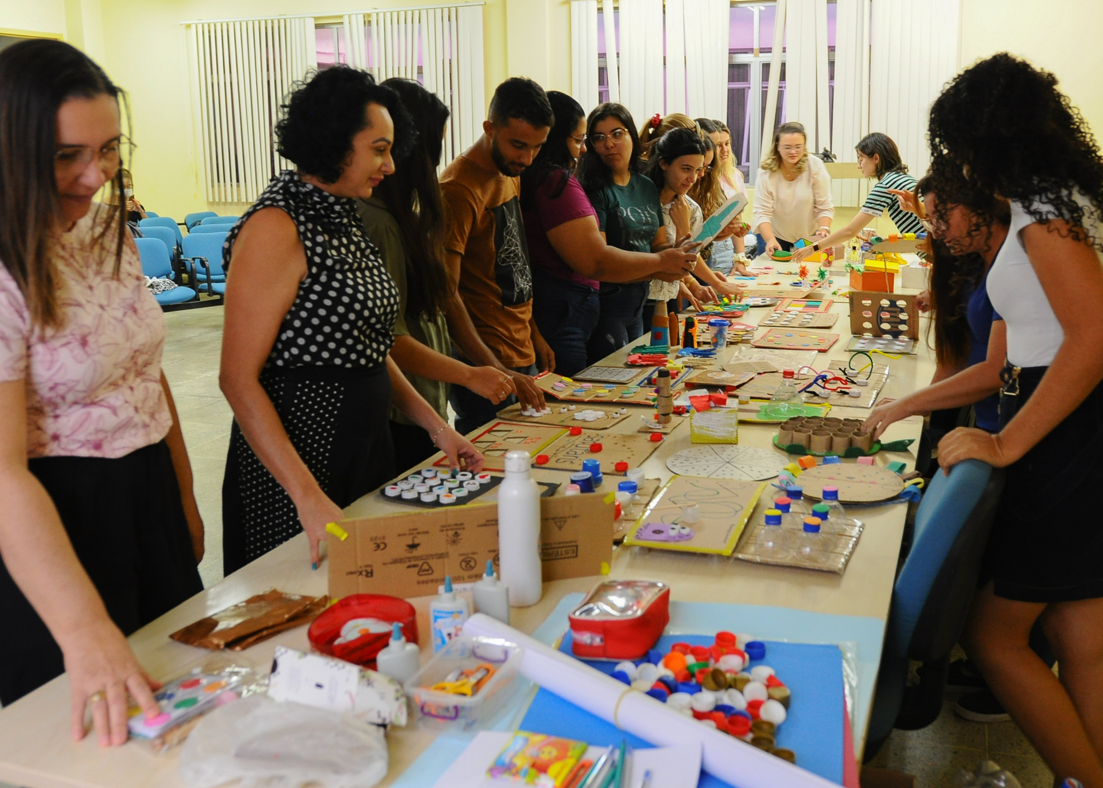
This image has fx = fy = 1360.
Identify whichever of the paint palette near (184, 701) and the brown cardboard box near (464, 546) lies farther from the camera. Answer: the brown cardboard box
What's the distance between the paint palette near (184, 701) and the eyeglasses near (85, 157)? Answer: about 2.7 feet
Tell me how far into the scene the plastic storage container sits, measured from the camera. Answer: about 6.3 feet
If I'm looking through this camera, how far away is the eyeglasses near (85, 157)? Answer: about 6.7 feet
